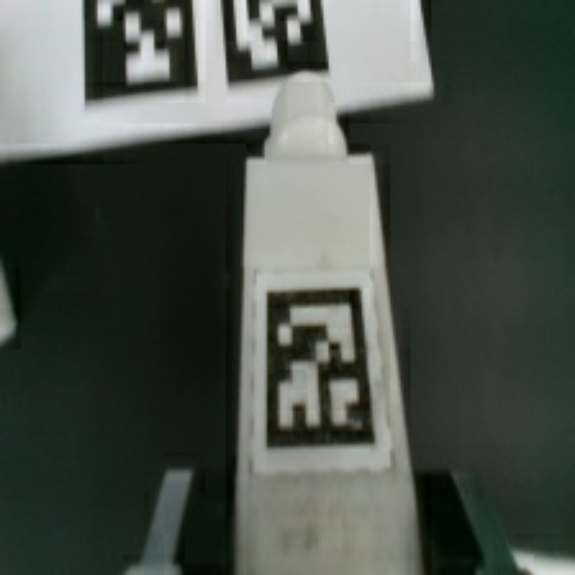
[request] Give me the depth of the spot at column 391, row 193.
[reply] 0.19 metres
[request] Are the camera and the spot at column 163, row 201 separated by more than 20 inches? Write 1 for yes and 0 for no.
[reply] 0
